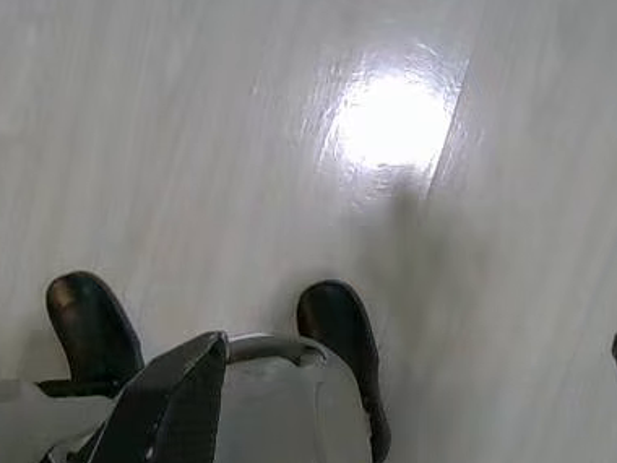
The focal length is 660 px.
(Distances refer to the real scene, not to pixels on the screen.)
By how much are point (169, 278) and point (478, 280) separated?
0.31m

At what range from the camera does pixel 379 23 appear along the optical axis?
1.999ft

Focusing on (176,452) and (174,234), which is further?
(174,234)

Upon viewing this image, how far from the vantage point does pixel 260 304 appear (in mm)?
653

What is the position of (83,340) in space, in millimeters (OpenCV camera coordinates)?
(-222, 109, 663)

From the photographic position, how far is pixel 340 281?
647 mm

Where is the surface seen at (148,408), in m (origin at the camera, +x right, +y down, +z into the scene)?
(-0.020, 0.023, 0.084)

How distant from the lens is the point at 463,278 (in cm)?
62.5

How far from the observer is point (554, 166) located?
60.9 cm

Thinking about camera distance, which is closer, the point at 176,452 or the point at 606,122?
the point at 176,452

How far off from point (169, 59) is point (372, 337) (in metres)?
0.33

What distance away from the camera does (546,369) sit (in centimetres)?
62.2

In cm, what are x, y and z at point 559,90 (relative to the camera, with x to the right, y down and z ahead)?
(23.2, -13.0, 59.1)

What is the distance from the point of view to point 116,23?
0.65m

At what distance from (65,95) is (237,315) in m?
0.27

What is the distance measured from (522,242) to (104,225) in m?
0.41

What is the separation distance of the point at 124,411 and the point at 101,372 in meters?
0.62

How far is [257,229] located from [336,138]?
0.12 meters

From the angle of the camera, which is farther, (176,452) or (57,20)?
(57,20)

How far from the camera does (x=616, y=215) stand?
0.61m

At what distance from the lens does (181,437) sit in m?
0.09
